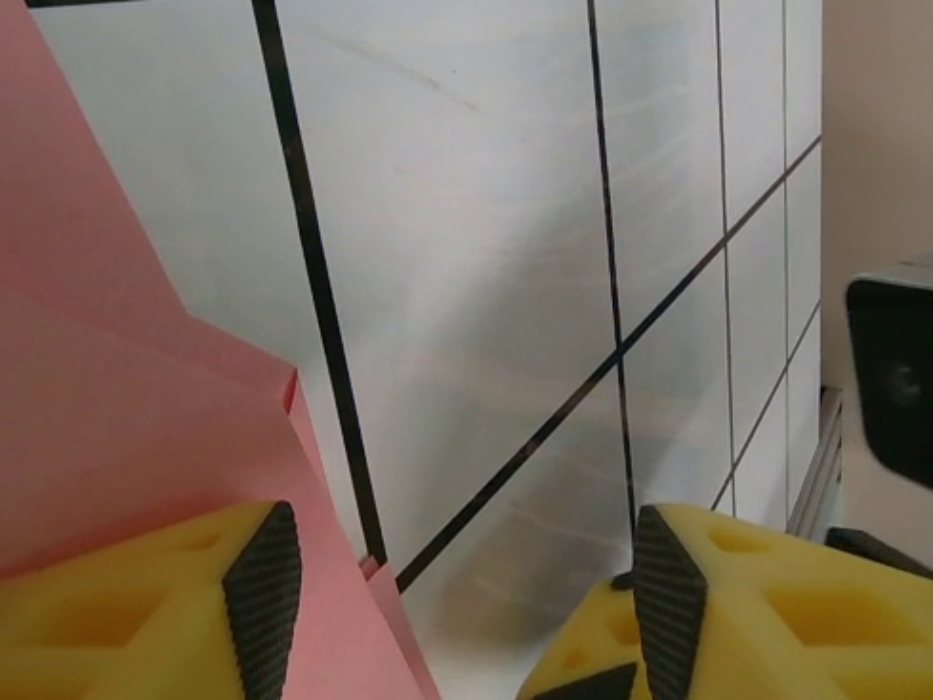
Where does the pink paper at (14,430) sit, left or right, with respect to the gripper? Tell me briefly.
Left, that's it.
what depth is the pink paper at (14,430) at
Tell me briefly.
Around 2.9 in.
What vertical jog, in the gripper frame, puts the fingertips in line with the pink paper at (14,430)? Tell me briefly.
I'd say 1.0 in up.
